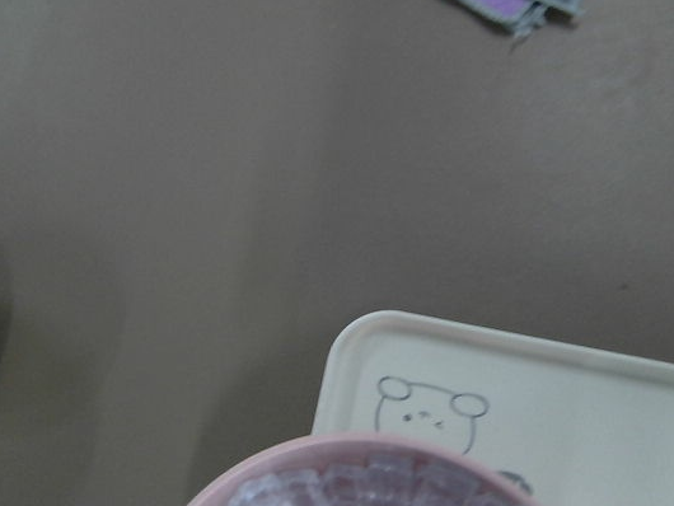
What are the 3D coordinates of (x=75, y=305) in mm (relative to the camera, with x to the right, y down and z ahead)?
(-170, 35, 384)

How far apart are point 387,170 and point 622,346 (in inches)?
6.51

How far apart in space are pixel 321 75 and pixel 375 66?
36mm

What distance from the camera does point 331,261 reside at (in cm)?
35.5

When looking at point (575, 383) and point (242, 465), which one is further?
point (575, 383)

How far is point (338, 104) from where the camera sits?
0.379 metres

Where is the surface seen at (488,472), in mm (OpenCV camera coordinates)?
(62, 89, 236)

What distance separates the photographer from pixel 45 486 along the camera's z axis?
35.9 centimetres

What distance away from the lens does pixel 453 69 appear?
0.369 metres

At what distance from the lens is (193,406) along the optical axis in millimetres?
351

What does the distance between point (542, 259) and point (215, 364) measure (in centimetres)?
20.1

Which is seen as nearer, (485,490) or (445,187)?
(485,490)

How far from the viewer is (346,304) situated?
347 millimetres

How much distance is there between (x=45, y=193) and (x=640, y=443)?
0.399m

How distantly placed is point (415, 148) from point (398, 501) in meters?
0.204

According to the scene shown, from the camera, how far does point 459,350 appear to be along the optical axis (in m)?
0.325

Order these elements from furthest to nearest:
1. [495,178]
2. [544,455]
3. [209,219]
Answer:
1. [209,219]
2. [495,178]
3. [544,455]

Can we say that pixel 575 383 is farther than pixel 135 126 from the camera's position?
No

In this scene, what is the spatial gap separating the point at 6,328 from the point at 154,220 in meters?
0.123

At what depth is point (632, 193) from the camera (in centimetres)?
32.9

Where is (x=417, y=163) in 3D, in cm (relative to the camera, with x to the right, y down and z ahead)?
(4.9, -5.4, 35.9)

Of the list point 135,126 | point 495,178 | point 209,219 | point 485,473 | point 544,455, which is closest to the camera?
point 485,473

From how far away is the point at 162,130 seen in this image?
40.2 cm
